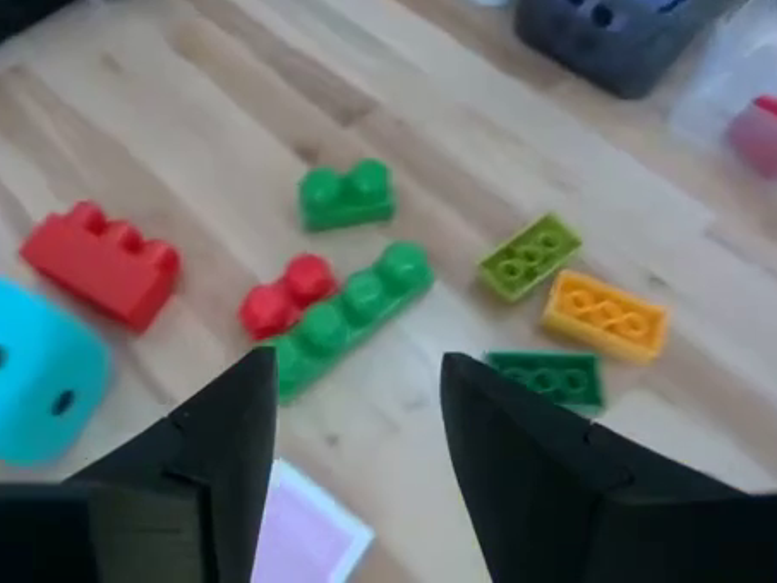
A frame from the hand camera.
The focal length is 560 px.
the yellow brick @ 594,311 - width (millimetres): 37
